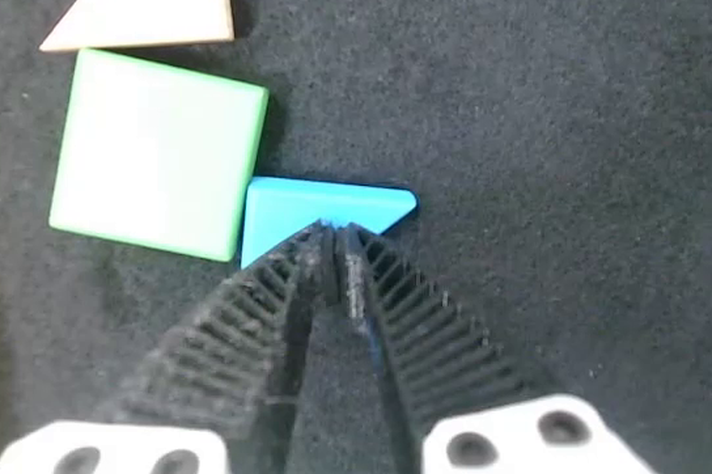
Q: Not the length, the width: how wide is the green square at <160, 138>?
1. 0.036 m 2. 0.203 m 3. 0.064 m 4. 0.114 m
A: 1
